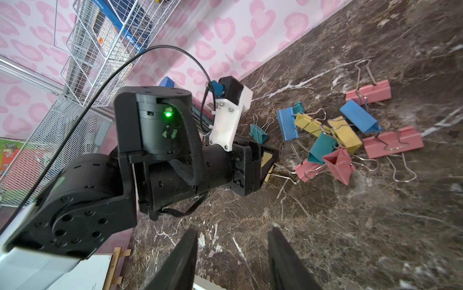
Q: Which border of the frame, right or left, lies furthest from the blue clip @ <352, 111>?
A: left
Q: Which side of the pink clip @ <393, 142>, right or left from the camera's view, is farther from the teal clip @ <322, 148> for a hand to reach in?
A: right
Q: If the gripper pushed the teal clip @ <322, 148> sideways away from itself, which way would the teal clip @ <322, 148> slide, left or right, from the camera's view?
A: right
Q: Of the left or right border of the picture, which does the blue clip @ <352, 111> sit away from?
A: left
